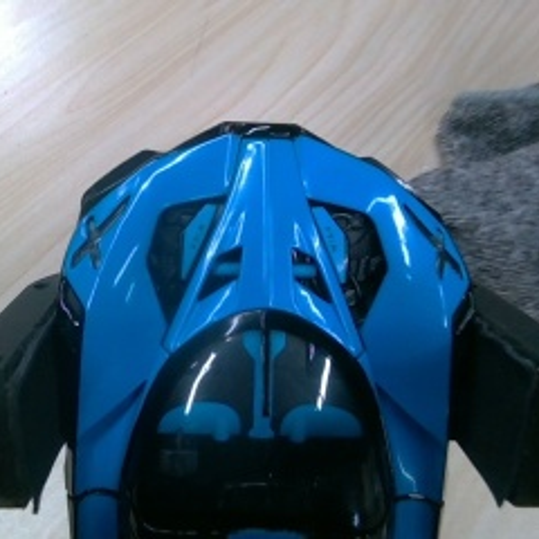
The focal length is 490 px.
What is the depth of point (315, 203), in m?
0.07
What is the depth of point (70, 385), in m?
0.07
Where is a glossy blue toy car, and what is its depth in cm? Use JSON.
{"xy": [266, 284], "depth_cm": 6.7}
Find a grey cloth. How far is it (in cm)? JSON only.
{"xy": [522, 174], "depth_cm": 17.8}
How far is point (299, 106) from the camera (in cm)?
23.6
